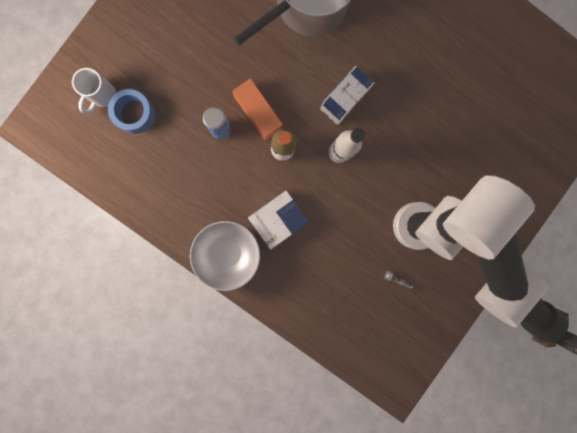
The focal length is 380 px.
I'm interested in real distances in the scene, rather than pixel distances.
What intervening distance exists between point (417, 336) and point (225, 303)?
3.090 ft

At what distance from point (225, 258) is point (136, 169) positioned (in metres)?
0.340

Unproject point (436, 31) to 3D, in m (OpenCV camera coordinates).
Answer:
(0.413, -0.518, 1.067)

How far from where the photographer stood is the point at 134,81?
3.370 feet

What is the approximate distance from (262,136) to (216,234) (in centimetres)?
29.3

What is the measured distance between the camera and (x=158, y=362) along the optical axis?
173.4 cm

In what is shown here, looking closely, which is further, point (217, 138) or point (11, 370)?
point (11, 370)

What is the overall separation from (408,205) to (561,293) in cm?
132.0

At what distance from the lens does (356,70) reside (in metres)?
0.981

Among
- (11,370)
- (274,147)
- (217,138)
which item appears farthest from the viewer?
(11,370)

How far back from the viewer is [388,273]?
40.99 inches

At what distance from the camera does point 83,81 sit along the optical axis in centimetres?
97.2

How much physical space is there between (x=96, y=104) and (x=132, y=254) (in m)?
0.883

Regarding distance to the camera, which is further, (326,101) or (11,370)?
(11,370)

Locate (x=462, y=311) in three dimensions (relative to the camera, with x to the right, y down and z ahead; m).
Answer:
(0.489, 0.266, 1.072)

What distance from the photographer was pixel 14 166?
5.584ft

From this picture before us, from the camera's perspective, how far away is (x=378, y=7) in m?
1.058

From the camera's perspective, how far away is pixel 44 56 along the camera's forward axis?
5.600 feet

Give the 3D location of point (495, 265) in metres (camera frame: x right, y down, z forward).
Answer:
(0.385, 0.092, 0.710)

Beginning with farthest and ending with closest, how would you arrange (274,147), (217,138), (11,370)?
(11,370) → (217,138) → (274,147)

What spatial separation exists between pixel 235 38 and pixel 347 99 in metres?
0.312

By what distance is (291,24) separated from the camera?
1025 mm
